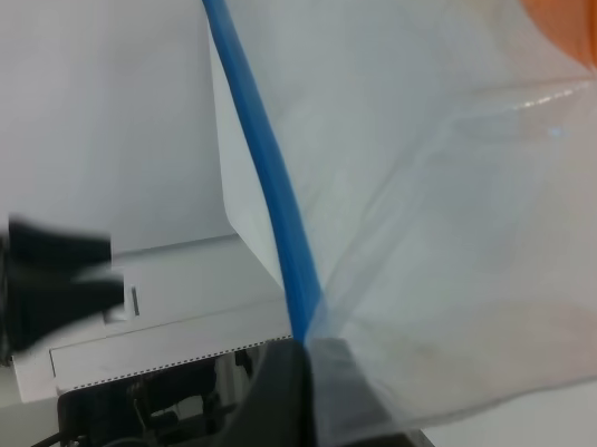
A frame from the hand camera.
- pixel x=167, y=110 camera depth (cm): 77
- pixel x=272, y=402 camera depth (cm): 9
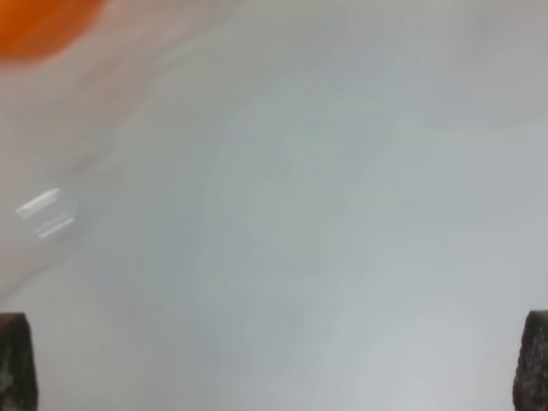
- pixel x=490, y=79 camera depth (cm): 19
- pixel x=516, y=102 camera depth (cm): 19
